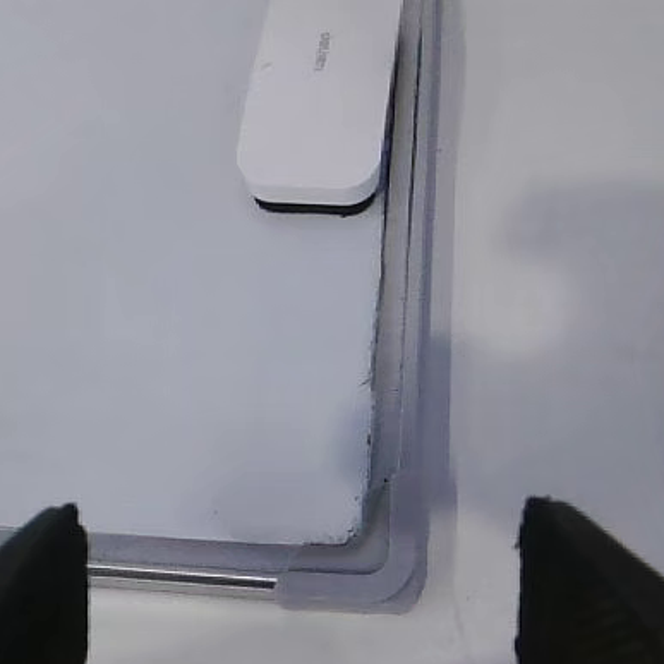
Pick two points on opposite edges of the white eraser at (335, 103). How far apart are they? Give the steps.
Actual size ~ 6.1 cm
Opposite edges: (248, 93), (387, 110)
Apparent size = sqrt((387 - 248)**2 + (110 - 93)**2) = 140 px
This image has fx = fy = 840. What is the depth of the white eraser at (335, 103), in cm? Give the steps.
Distance = focal length * actual size / apparent size = 840 * 6.1 / 140 = 36.6 cm
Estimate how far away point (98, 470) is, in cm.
31.7
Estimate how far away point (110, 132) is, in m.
0.401
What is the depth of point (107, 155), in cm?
39.4
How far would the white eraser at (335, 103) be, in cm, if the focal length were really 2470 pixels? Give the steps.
Distance = focal length * actual size / apparent size = 2470 * 6.1 / 140 = 107.6 cm
